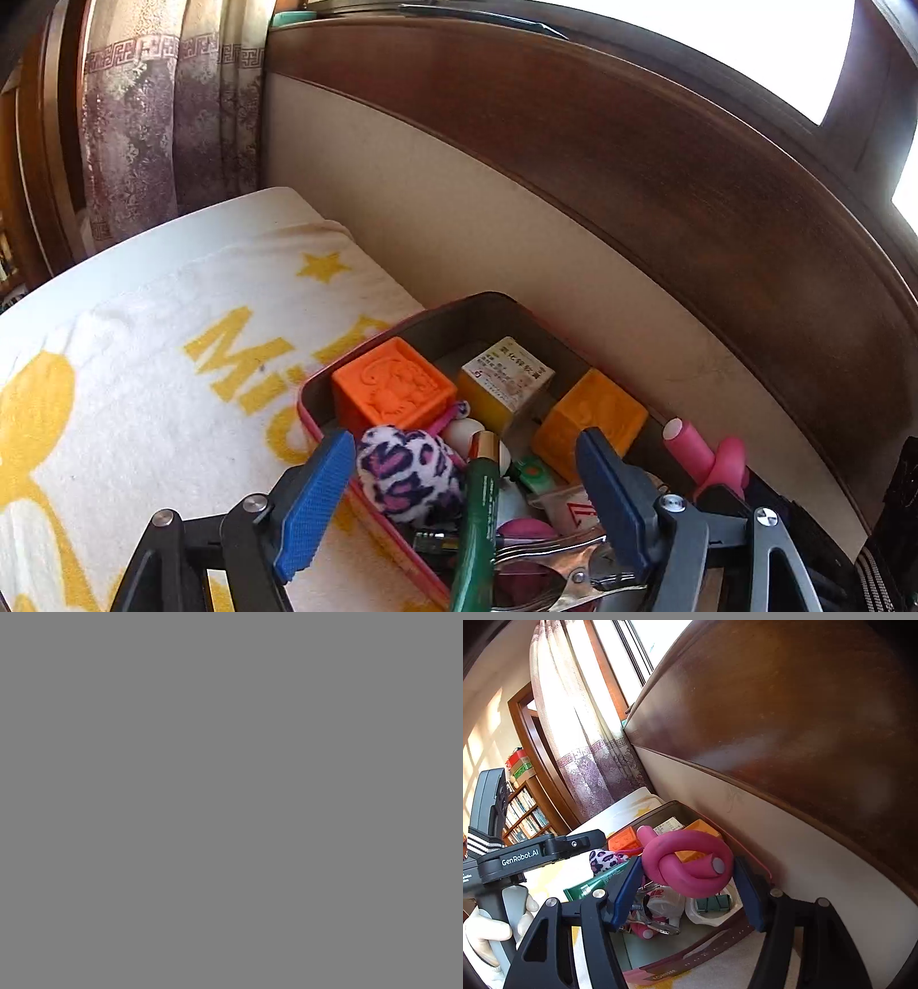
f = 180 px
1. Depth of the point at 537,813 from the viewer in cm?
~130.8cm
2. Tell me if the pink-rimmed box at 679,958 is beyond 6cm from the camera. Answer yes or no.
yes
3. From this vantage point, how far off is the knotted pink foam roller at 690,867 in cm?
~10.4cm
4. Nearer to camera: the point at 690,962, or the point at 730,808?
the point at 690,962
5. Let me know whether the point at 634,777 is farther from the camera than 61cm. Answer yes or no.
yes
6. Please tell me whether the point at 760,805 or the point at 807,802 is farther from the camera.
the point at 760,805
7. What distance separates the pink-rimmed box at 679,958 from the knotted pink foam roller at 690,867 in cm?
~7.4cm
